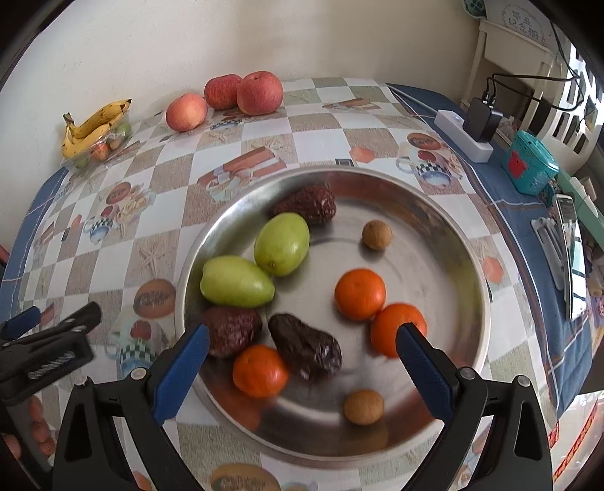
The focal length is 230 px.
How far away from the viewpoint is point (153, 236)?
20.7cm

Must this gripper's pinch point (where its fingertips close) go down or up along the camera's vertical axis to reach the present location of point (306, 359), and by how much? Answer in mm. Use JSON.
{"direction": "down", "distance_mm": 18}

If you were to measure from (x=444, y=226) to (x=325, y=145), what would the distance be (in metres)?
0.16

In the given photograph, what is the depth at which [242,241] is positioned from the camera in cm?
18.6

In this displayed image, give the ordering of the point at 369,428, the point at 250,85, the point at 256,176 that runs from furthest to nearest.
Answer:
1. the point at 250,85
2. the point at 256,176
3. the point at 369,428

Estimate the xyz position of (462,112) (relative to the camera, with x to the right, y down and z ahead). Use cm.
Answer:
(36.1, -32.7, 34.3)

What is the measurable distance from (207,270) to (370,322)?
12.1cm

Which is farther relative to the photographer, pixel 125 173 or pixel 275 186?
pixel 125 173

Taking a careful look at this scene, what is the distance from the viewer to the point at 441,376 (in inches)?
2.47

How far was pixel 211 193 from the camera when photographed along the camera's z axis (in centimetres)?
22.6

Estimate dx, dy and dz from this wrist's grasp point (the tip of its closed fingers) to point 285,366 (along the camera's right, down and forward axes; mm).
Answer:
(-10, 28, -1)

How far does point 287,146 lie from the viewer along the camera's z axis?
0.813ft

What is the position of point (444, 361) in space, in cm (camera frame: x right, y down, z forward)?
(5.5, 3.9, 6.9)

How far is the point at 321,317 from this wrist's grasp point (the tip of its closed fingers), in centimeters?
3.8

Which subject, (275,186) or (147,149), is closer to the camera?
(275,186)

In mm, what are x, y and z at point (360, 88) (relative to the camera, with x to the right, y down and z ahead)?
(113, -324, 341)

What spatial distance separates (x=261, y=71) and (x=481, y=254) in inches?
14.97

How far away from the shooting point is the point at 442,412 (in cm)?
5.6

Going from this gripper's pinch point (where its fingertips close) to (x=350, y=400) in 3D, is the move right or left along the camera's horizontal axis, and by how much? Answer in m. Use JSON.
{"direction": "right", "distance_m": 0.029}

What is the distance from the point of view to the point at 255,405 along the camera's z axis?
12.6cm

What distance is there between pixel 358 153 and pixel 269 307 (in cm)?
19.5

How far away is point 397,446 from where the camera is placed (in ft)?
0.30

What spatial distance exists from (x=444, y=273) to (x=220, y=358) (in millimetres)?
184

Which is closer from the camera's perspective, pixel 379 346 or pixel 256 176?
pixel 379 346

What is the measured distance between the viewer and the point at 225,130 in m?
0.28

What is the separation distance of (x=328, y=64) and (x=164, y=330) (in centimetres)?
53.1

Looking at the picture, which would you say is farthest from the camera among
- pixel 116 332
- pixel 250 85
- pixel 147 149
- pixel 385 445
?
pixel 147 149
